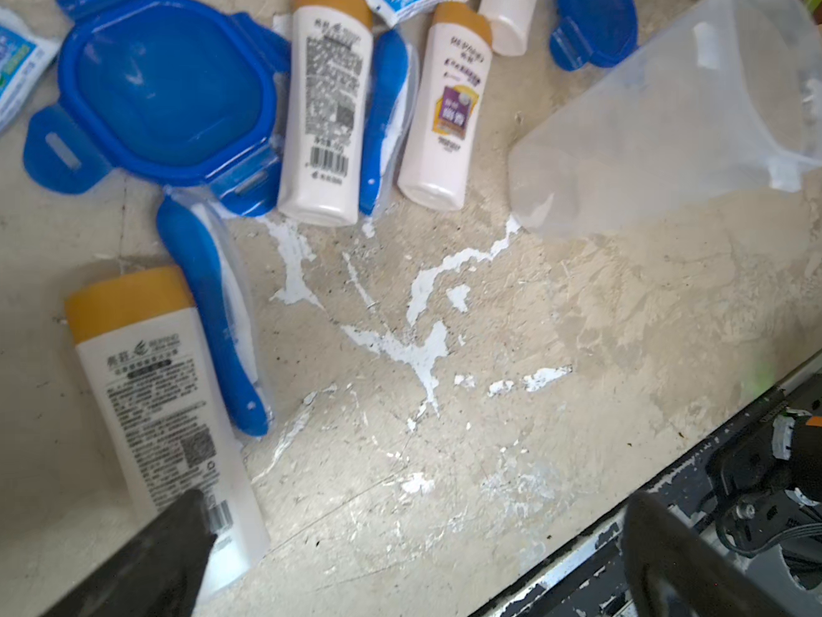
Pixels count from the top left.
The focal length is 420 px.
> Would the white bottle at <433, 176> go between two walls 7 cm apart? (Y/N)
Y
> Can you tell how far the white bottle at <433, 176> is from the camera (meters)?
0.225 m
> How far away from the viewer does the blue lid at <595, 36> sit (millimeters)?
325 mm
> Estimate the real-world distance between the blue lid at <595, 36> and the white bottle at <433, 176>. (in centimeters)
20.6 cm
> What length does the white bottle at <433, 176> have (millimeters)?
122 mm
